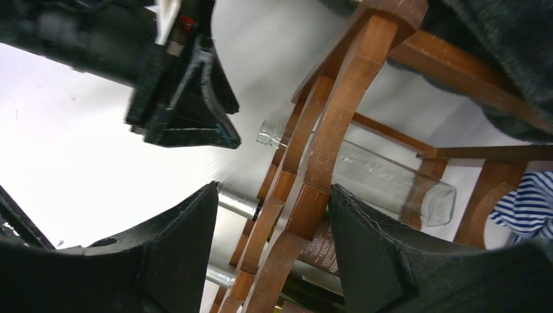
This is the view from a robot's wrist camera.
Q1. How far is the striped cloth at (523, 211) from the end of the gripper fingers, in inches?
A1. roughly 16.8 inches

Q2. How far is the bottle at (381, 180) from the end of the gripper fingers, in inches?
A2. roughly 12.2 inches

